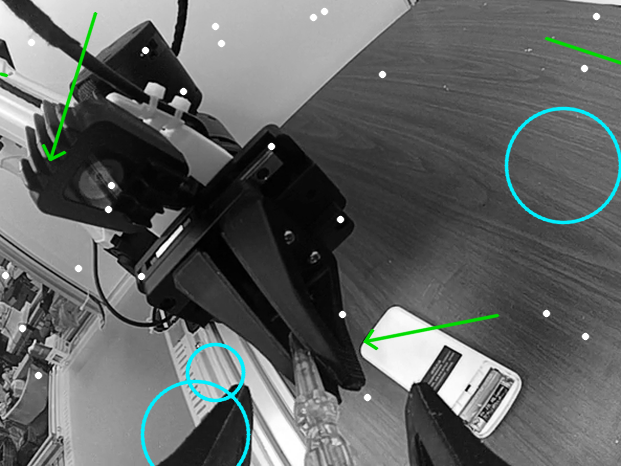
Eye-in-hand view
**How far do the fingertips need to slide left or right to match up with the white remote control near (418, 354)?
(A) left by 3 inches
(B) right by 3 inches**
(B)

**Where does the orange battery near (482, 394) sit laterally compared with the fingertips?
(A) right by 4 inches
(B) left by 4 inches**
(A)

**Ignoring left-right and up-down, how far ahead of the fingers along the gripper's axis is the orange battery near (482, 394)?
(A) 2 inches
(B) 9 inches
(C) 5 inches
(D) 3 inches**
(D)

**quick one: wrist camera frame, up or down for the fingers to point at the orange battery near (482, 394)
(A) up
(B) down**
(B)

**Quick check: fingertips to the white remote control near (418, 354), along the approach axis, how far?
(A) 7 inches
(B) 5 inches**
(B)

